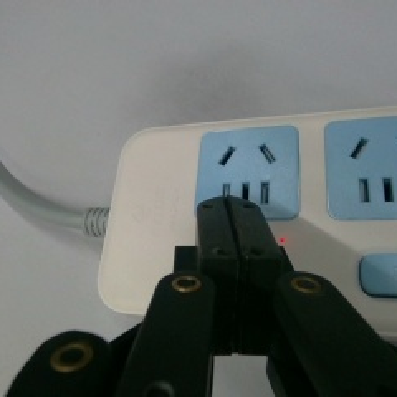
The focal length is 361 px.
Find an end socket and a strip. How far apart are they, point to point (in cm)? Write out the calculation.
End socket: pixel (250, 157), depth ~ 12.1 cm
Strip: pixel (157, 205), depth ~ 12.5 cm
Difference in the image plane ~ 3.5 cm
Depth difference = 12.5 - 12.1 = 0.4 cm
Distance = sqrt(difference in the image plane**2 + depth difference**2) = sqrt(3.5**2 + 0.4**2) = 3.5 cm
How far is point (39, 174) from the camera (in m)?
0.189
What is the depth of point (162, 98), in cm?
18.1
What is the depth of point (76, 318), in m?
0.151
